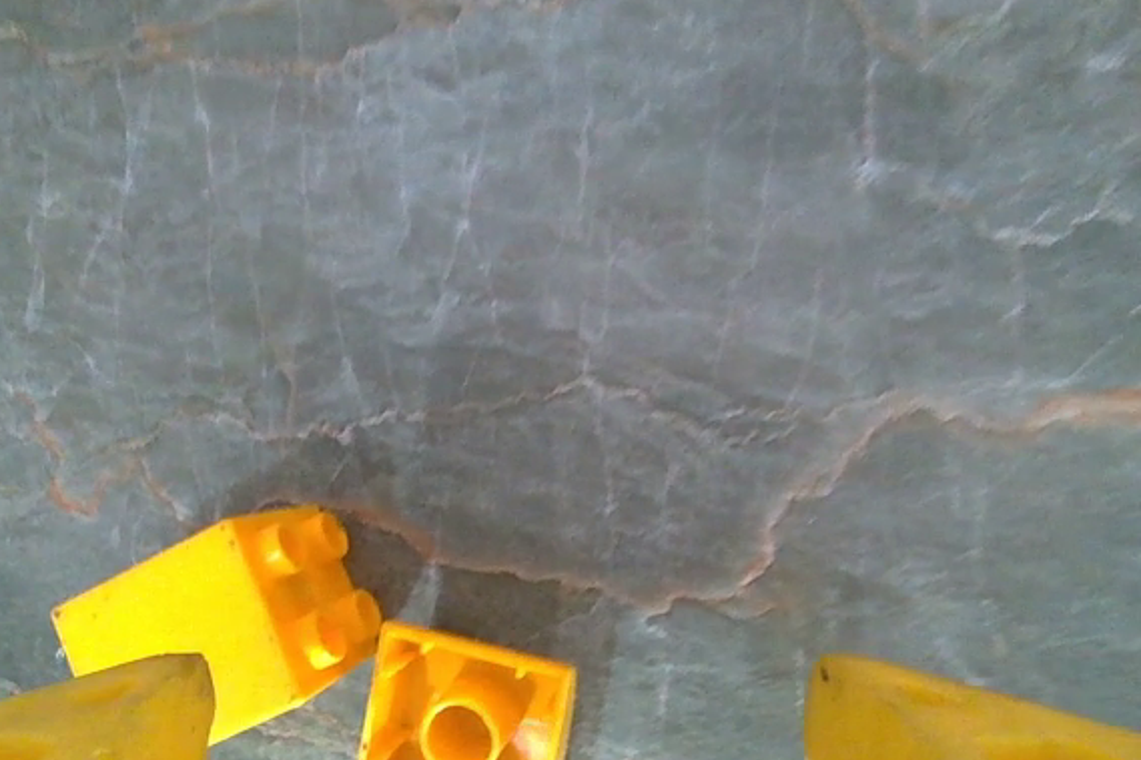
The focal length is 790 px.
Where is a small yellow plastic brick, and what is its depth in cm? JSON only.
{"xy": [255, 594], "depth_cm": 12.5}
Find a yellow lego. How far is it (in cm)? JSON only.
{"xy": [466, 730], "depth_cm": 13.1}
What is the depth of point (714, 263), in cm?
14.2
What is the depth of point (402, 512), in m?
0.152
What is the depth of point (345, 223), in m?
0.159
